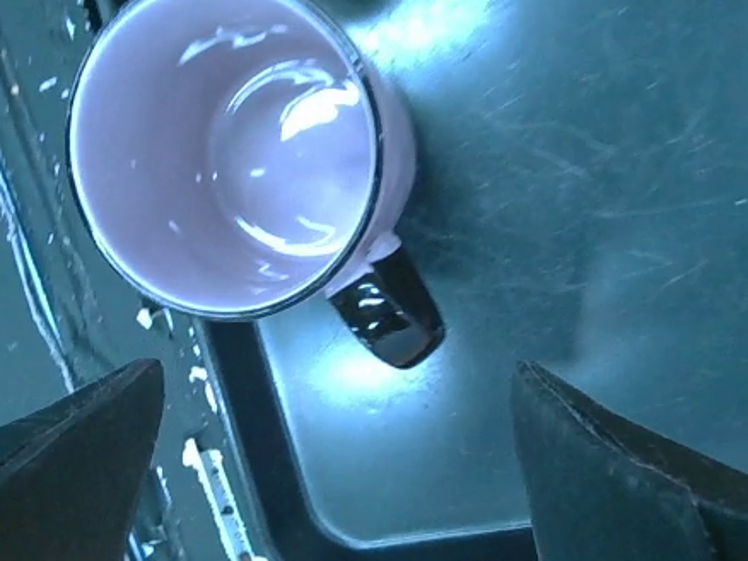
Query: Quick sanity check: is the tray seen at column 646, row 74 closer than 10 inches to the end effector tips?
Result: Yes.
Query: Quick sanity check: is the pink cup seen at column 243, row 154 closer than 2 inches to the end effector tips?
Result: No.
